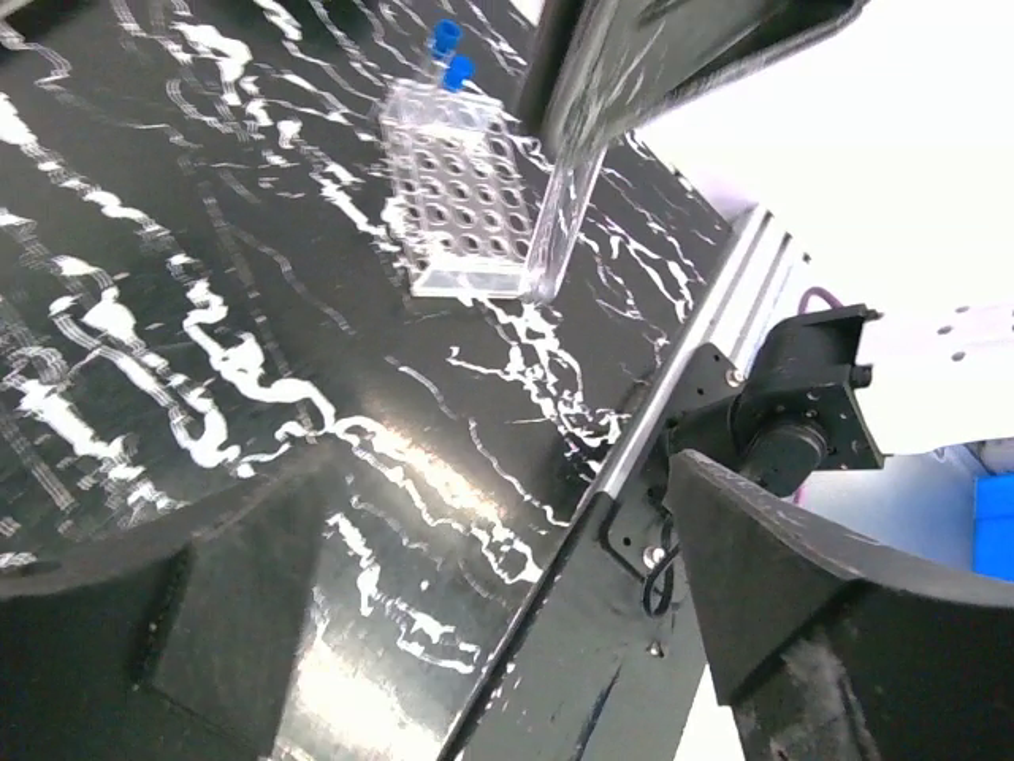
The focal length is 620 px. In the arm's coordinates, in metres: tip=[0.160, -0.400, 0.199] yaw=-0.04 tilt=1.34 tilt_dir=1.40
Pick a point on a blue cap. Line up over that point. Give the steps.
Blue cap: at (460, 72)
Spot straight below the gripper: (316, 567)
Error right in the image ~ 0.019 m
Error up in the image ~ 0.250 m
Image right, in the arm's axes = (cos(yaw), sin(yaw)) = (cos(-0.04), sin(-0.04)) = (0.999, -0.040)
Image up, in the arm's axes = (-sin(yaw), cos(yaw)) = (0.040, 0.999)
Move = error right * image right + error up * image up = 0.019 * (0.999, -0.040) + 0.250 * (0.040, 0.999) = (0.029, 0.249) m
Goal = tip + move = (0.160, -0.400) + (0.029, 0.249) = (0.189, -0.151) m
Distance to move = sqrt(0.029**2 + 0.249**2) = 0.251 m
Lined up before the move (within 0.02 m)? 0.251 >= 0.02, so no
